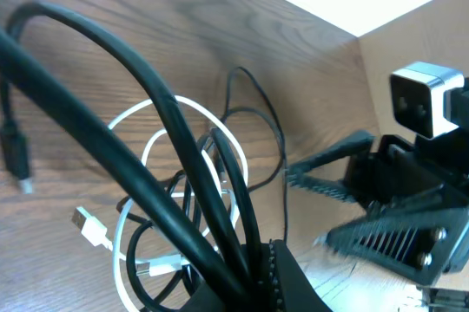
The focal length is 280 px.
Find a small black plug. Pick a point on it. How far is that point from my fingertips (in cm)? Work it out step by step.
Where the fingertips would meet: at (253, 256), depth ≈ 9.5 cm
Small black plug: at (12, 138), depth ≈ 23.3 cm
Forward = object depth − fingertip depth = 23.3 − 9.5 = 13.8 cm
Right of the fingertips ≈ -20.3 cm
Down from the fingertips ≈ -4.9 cm
Straight-line distance = √(forward² + right² + down²) = √(13.8² + (-20.3)² + (-4.9)²) = 25.0 cm
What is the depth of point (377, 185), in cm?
24.2
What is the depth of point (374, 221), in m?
0.17
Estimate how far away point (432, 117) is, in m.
0.18
